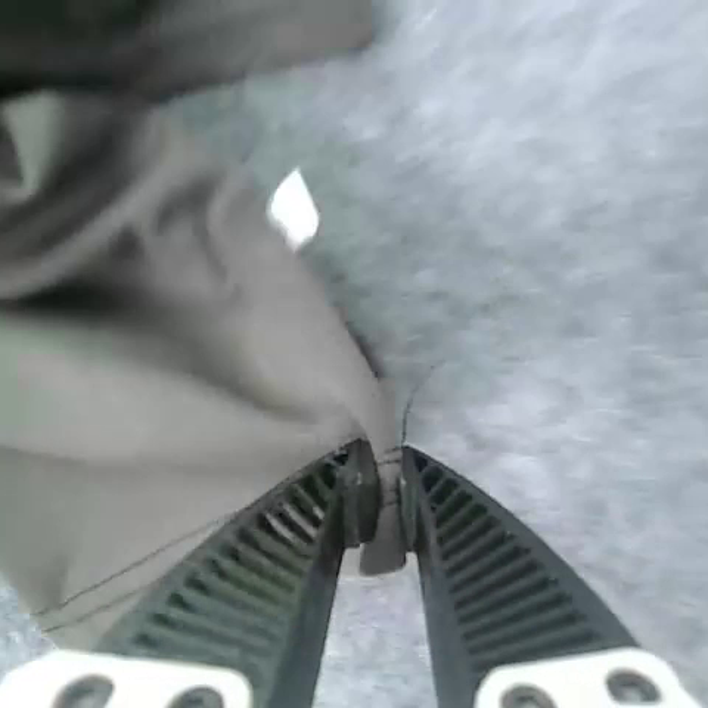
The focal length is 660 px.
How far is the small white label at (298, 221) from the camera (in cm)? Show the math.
Physical size ≈ 1.8 cm
Opposite edges: (279, 183), (309, 242)
Size in pixels = sqrt((309 - 279)^2 + (242 - 183)^2) = 66 px
Distance from the camera = focal length * physical size / size in pixels = 660 * 1.8 / 66 = 18.0 cm
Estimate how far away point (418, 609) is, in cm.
22.3
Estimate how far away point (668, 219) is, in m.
0.187
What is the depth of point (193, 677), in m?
0.065
